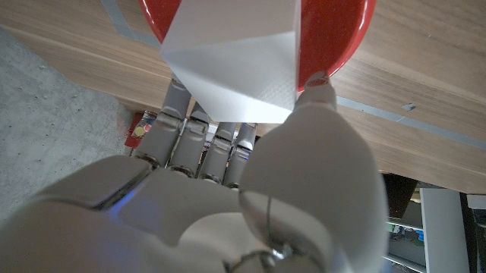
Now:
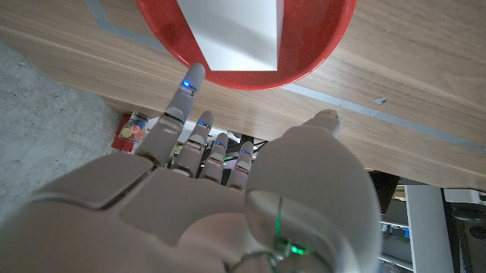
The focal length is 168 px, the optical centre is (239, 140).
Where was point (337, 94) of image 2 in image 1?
[361, 99]
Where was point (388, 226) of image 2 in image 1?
[400, 228]
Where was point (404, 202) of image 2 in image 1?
[419, 204]
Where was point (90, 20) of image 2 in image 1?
[110, 25]
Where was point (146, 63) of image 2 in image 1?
[162, 67]
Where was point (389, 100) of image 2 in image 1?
[419, 106]
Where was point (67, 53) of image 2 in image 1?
[86, 57]
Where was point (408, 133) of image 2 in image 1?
[435, 139]
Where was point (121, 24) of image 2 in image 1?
[140, 29]
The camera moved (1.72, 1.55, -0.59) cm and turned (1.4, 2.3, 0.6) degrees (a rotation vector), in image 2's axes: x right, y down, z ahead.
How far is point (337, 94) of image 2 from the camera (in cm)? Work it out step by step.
Match in image 1: (361, 99)
Lens distortion: small
Without the rotation = (361, 99) rotated by (-1.4, -2.3, -0.6) degrees = (350, 103)
Parallax in x = 350 − 337 = 13 px
Pixels from centre = 350 − 239 = 111 px
Depth = (focal length × move right − pixels from centre × move ahead) / parallax = (168 × 1.72 − 111 × (-0.59)) / 13 = (288.96 − (-65.49)) / 13 = 354.45 / 13 = 27.3 cm
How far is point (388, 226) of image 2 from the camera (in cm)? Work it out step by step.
Match in image 1: (400, 228)
Lens distortion: small, but non-square pixels can throw off triangulation
Estimated depth ≈ 173.2 cm
